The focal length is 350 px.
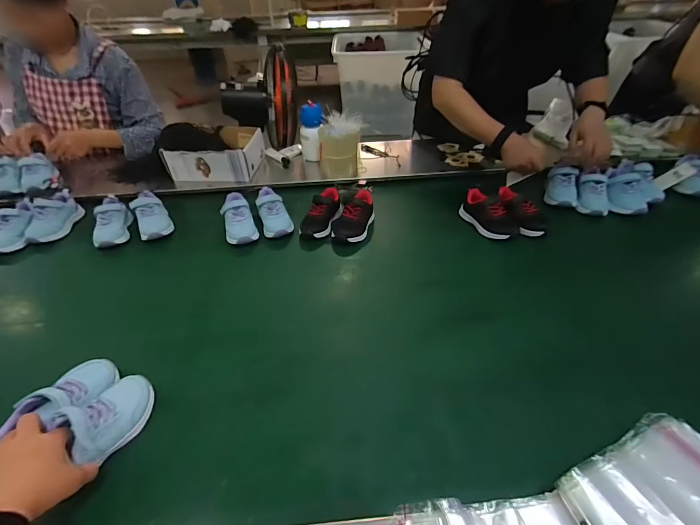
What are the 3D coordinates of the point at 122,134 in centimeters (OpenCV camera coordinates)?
(-72.2, -40.8, 110.1)

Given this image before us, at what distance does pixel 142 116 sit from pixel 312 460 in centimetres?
118.6

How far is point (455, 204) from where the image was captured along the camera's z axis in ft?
2.84

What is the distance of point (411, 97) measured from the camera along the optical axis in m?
1.20

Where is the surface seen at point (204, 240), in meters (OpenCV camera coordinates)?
(-0.339, -0.052, 0.813)

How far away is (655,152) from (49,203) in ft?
5.38

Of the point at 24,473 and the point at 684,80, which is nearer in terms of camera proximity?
the point at 24,473

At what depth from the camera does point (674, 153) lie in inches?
43.83

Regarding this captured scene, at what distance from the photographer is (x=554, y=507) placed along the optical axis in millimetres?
368

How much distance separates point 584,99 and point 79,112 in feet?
4.73

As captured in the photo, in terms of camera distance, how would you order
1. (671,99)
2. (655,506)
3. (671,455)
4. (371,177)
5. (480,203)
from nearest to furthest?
(655,506) → (671,455) → (480,203) → (371,177) → (671,99)

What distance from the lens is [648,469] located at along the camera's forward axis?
37.4 centimetres

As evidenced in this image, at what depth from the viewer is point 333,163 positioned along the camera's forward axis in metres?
0.97

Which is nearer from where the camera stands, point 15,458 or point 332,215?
point 15,458

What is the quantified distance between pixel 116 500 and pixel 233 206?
0.56 meters

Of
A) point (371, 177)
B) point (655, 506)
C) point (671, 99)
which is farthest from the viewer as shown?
point (671, 99)

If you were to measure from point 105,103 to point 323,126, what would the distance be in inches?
28.08

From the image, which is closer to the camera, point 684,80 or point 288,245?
point 288,245

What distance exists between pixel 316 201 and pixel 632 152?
37.99 inches

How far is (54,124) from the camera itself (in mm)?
1076

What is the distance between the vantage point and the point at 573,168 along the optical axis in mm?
901

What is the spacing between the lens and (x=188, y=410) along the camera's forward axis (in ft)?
1.54

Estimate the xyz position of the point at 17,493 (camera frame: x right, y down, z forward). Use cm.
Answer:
(-31.4, 21.8, 32.9)
